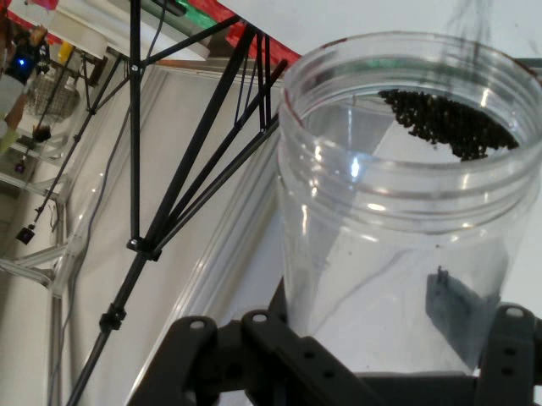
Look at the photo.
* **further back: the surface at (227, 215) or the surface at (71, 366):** the surface at (71, 366)
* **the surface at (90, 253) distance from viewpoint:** 2.68 metres
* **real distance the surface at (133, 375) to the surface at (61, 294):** 1.37 metres
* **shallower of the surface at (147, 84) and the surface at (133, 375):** the surface at (133, 375)
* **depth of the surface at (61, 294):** 2.64 metres
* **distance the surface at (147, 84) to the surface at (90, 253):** 0.98 metres
